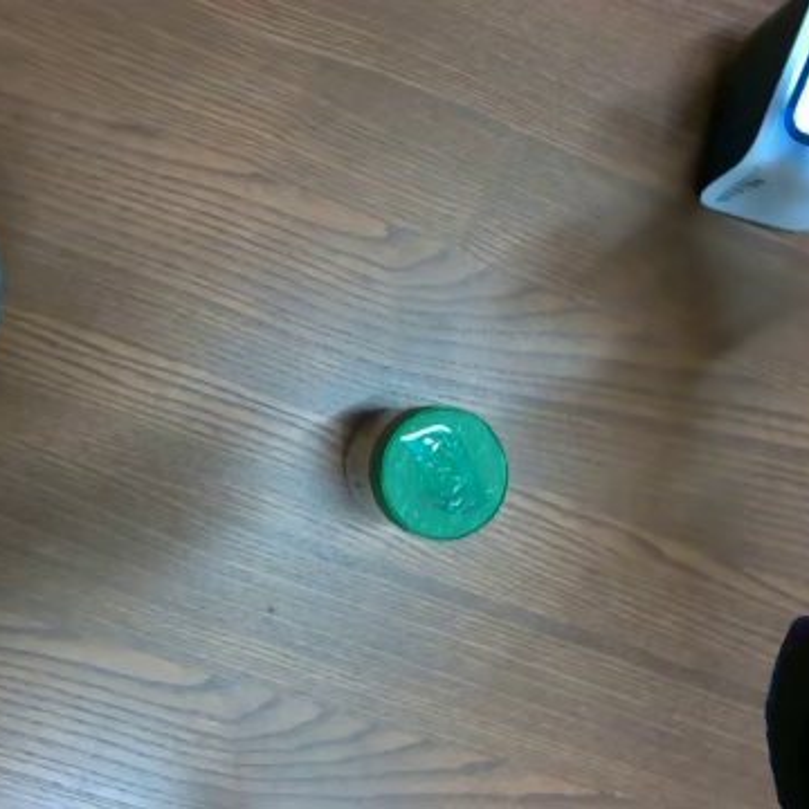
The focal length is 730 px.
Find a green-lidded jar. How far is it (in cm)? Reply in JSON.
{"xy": [441, 470], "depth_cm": 35.3}
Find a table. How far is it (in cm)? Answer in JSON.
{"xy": [266, 268], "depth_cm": 42.9}
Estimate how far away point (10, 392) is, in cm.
40.4
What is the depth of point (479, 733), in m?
0.440
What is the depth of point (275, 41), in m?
0.435
